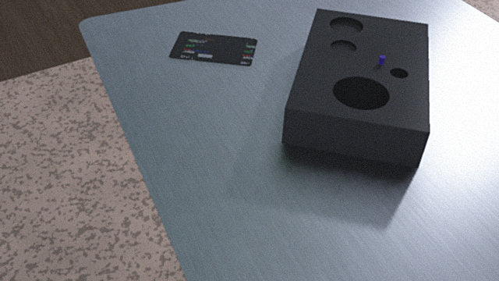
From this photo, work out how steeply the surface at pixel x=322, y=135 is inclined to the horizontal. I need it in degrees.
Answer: Approx. 90°
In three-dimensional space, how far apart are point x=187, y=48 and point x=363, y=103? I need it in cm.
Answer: Approx. 19.7 centimetres
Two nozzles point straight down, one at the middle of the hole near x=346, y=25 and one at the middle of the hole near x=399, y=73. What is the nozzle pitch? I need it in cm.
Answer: Approx. 9.0 centimetres
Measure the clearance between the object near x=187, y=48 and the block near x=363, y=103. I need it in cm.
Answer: Approx. 5.3 centimetres
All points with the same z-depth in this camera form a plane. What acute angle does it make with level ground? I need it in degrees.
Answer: Approx. 49°
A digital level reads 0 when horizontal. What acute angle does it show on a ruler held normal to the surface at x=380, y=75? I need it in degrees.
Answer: Approx. 90°
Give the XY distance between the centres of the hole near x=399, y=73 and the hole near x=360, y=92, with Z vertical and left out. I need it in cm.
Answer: Approx. 4.9 centimetres
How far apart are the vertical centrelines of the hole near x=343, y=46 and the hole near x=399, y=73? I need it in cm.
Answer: Approx. 6.0 centimetres
